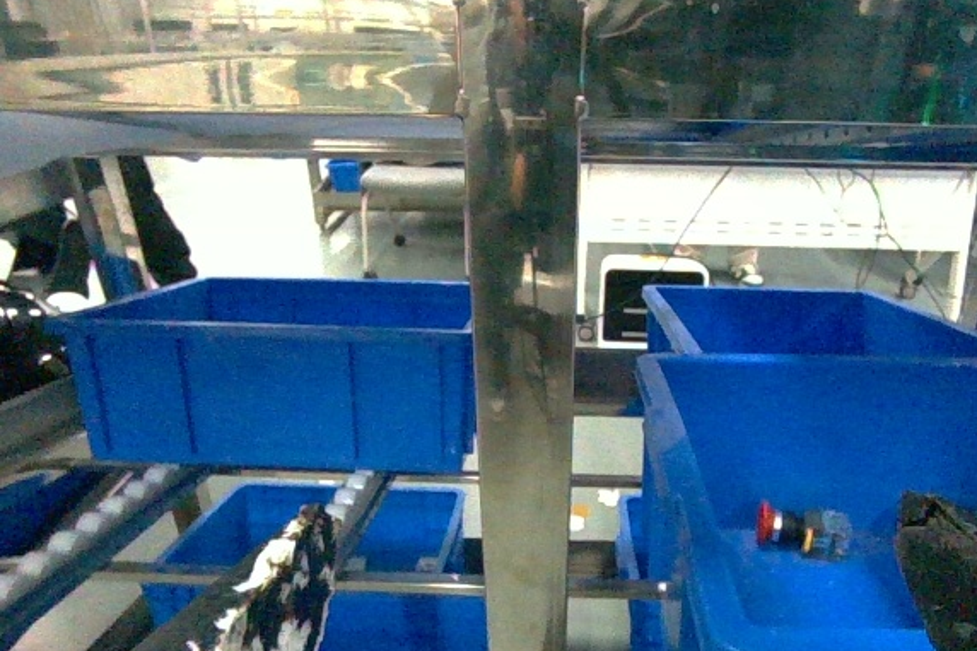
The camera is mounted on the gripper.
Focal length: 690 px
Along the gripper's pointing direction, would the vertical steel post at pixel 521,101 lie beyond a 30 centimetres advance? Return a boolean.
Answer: false
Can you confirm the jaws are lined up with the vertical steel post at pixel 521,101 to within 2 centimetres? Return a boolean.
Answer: false
